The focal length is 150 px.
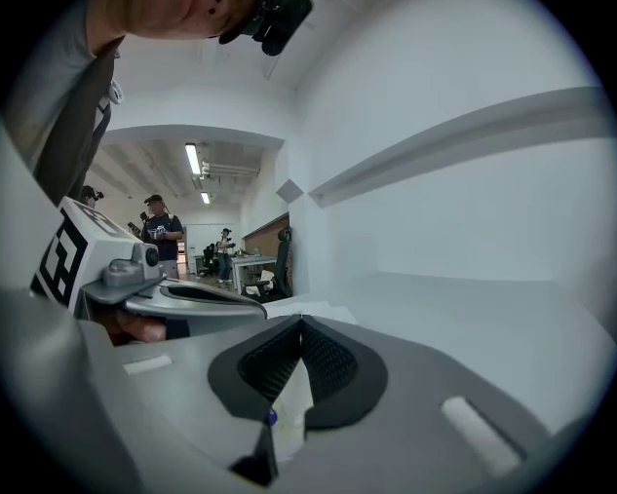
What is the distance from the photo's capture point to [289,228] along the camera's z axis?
1.675 m

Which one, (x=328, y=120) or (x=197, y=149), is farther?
(x=197, y=149)

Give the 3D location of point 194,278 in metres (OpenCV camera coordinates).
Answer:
(-3.883, 1.082, 4.252)

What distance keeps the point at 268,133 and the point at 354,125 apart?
37.27 inches

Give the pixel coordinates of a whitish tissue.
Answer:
(294, 387)

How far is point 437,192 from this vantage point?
0.604m

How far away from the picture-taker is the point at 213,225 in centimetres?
502.9

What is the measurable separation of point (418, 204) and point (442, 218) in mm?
155

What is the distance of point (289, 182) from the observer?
4.492 feet

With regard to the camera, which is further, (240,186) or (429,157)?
(240,186)

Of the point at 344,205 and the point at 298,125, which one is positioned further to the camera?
the point at 298,125

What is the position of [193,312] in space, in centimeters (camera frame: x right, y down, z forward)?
(-7.5, 4.3, 7.8)

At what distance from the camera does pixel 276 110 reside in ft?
4.379

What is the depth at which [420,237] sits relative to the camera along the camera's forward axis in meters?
0.713

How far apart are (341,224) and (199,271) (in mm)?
5585

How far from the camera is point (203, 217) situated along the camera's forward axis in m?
4.865

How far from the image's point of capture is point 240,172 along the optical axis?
124.33 inches

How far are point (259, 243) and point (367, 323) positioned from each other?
145.67 inches
